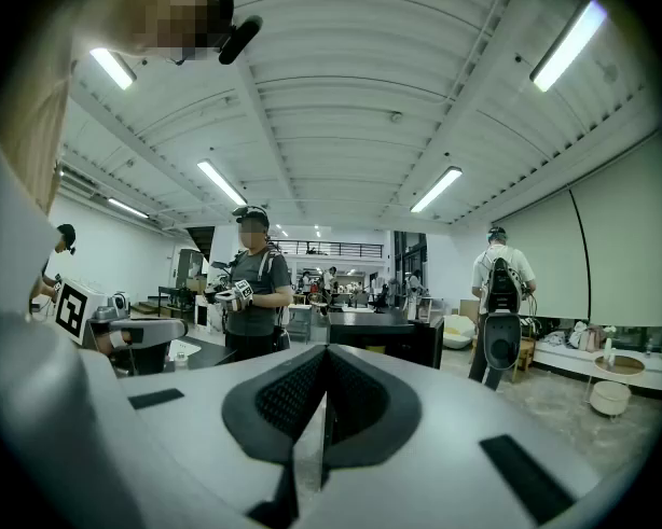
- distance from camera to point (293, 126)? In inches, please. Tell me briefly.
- Measured from the camera, point (293, 126) is 63 inches away.
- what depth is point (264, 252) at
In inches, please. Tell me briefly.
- The distance between the lens and point (264, 252) is 43 inches.
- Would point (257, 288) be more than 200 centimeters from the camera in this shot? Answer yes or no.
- No
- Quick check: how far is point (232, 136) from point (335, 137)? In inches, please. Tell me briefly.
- The actual distance between point (232, 136) and point (335, 137) is close to 53 inches.
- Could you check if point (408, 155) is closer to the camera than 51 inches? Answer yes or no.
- No
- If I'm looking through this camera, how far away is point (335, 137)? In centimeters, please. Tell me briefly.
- In this image, the depth of point (335, 137) is roughly 176 centimeters.
